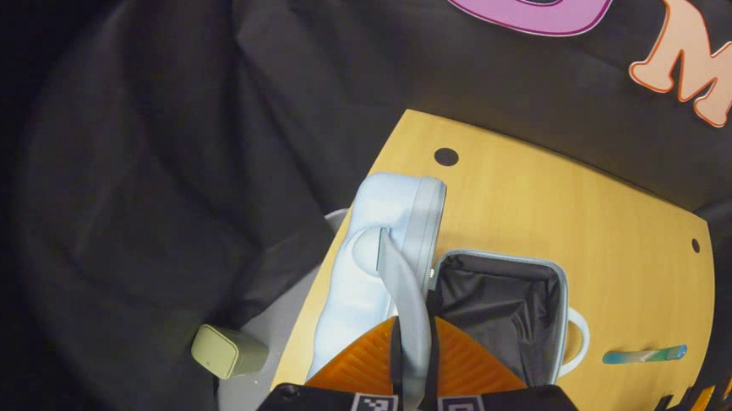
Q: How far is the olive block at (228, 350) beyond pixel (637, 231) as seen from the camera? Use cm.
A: 34.2 centimetres
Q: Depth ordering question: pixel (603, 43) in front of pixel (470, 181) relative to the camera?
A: yes
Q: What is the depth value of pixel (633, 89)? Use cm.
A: 25.6 centimetres
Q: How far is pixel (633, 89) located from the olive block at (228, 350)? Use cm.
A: 135.5 centimetres
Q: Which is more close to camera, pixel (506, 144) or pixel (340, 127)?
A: pixel (506, 144)
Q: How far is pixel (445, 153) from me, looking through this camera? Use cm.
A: 58.1 centimetres
